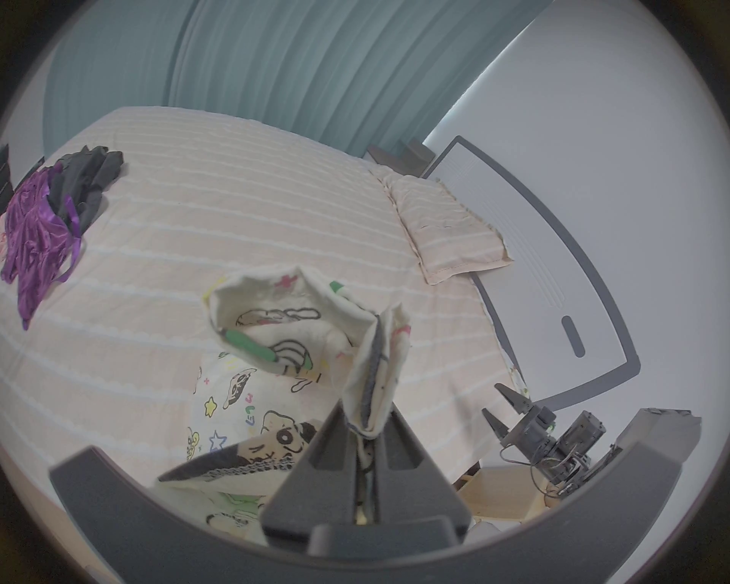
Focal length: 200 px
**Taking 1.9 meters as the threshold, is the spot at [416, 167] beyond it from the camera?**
nope

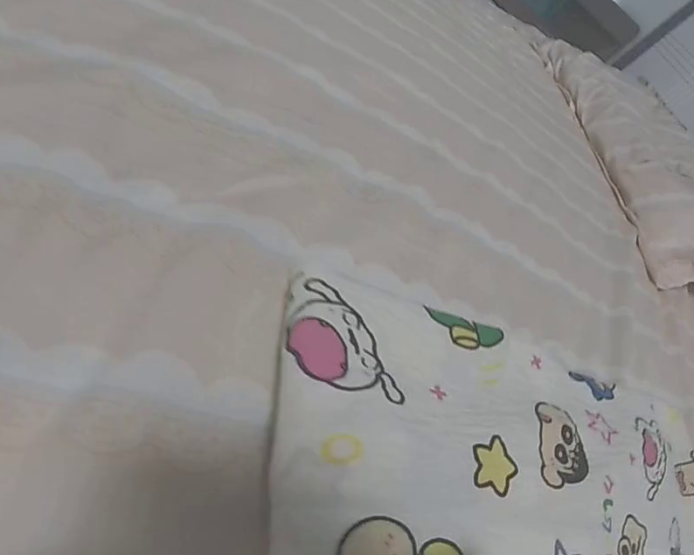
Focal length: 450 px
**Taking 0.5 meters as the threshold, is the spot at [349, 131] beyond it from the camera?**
nope

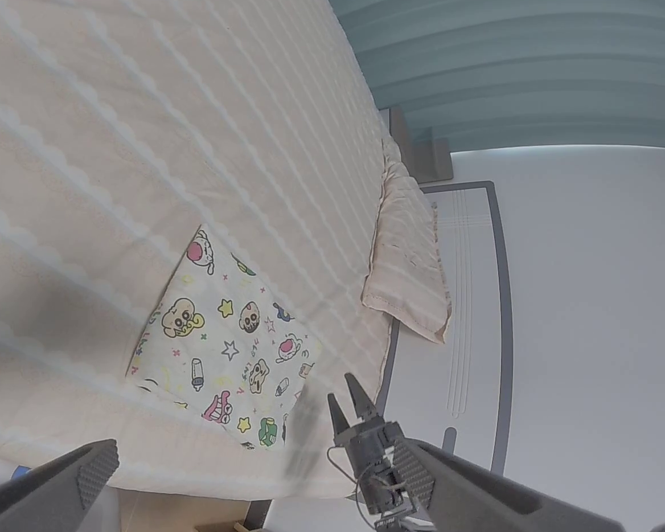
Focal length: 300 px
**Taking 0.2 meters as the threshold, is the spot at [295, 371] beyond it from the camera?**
yep

